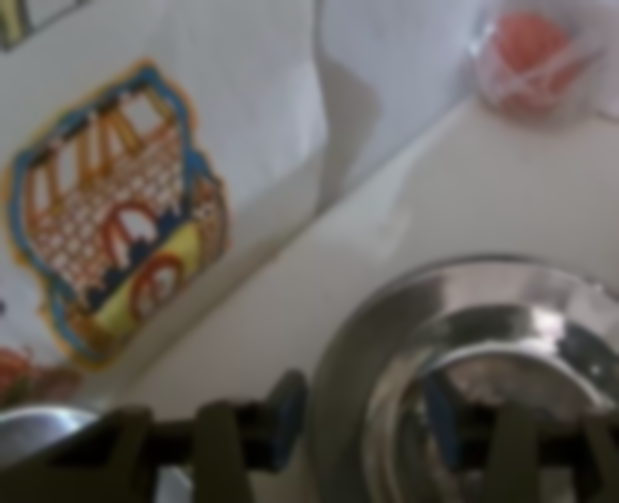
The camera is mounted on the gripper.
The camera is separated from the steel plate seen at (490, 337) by 18 cm.
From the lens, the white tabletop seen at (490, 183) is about 27 cm away.
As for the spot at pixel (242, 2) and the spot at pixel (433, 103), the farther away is the spot at pixel (433, 103).
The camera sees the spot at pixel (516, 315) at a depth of 18 cm.
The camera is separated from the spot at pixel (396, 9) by 22 cm.
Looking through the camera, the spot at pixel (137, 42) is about 13 cm away.
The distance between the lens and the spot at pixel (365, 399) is 16 cm.
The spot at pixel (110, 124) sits 14 cm from the camera.
